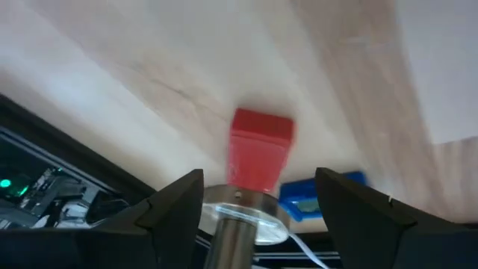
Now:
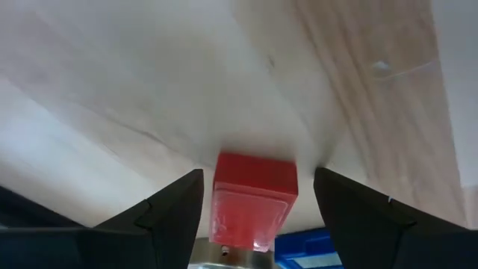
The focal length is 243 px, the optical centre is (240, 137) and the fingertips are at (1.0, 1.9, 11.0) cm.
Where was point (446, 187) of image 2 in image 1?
[418, 143]
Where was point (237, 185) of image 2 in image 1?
[249, 132]
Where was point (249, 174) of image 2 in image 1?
[258, 124]
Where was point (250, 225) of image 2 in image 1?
[258, 168]
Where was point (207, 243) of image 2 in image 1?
[223, 187]
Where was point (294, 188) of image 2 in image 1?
[291, 136]
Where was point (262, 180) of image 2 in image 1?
[267, 129]
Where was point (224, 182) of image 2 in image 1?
[238, 130]
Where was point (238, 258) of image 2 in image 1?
[249, 200]
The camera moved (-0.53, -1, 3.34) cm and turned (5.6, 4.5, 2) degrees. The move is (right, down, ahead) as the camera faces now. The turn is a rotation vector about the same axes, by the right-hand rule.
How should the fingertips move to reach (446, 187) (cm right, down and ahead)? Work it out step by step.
Match in image 1: (418, 143)
Lens distortion: small
With the camera's turn undone = (418, 143) rotated by (-5.6, -4.5, -2) degrees = (392, 160)
Shift in x = 392 - 446 = -54 px
Pixels from centre = 392 - 240 = 152 px
Depth = (focal length * move right - pixels from centre * move ahead) / shift = (243 * (-0.53) - 152 * 3.34) / (-54) = (-128.79 - 507.68) / (-54) = -636.47 / (-54) = 11.8 cm
Right of the camera ~ 10.2 cm
Down from the camera ~ 2.5 cm
From the fingertips = (right, down, depth) - fingertips = (10.2, 2.5, 11.8) - (1.0, 1.9, 11.0) = (9.2, 0.6, 0.8) cm
Between the fingers? no
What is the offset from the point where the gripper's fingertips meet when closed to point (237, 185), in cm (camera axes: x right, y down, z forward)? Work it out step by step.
Match in image 1: (249, 132)
Lens distortion: small
With the camera's turn undone = (249, 132) rotated by (-5.6, -4.5, -2) degrees = (230, 156)
Shift in y = 156 - 185 = -29 px
Pixels from centre = 156 - 137 = 19 px
Depth = (focal length * move down - pixels from centre * move ahead) / shift = (243 * (-1) - 19 * 3.34) / (-29) = (-243 - 63.46) / (-29) = -306.46 / (-29) = 10.6 cm
Right of the camera = (x - centre x) * depth / focal length = (237 - 240) * 10.6 / 243 = -0.1 cm
Down from the camera = (y - centre y) * depth / focal length = (185 - 137) * 10.6 / 243 = 2.1 cm
From the fingertips = (right, down, depth) - fingertips = (-0.1, 2.1, 10.6) - (1.0, 1.9, 11.0) = (-1.1, 0.2, -0.4) cm
Between the fingers? yes
